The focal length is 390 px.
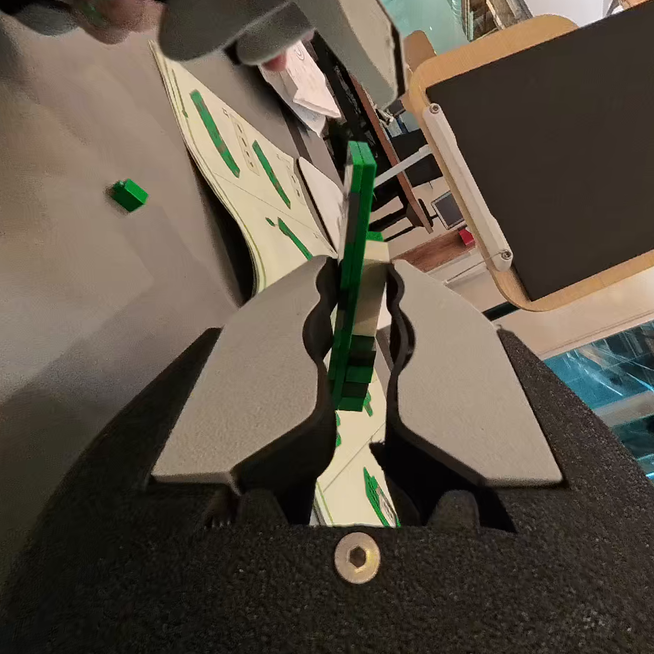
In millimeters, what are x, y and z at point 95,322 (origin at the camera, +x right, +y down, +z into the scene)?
(-76, -3, 137)

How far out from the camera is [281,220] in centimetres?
29.8

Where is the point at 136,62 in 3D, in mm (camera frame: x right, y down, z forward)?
(-109, -155, 221)

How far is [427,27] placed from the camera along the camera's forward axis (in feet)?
12.646

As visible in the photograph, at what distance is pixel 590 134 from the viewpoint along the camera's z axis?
41.1 cm

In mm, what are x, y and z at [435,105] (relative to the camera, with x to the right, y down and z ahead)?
(129, -260, 418)

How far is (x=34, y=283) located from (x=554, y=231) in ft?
1.512

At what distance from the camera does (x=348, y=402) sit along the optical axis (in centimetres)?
15.4

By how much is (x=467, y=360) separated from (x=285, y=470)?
0.044 metres

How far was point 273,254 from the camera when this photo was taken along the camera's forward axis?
0.239m

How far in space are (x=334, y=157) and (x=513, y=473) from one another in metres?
2.349

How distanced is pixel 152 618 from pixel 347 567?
0.076 ft

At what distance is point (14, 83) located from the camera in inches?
5.66

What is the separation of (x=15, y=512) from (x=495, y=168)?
475mm

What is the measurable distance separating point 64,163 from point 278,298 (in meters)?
0.111

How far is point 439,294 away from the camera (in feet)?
0.343

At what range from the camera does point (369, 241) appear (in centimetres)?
13.6

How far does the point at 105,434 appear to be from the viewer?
0.075 metres
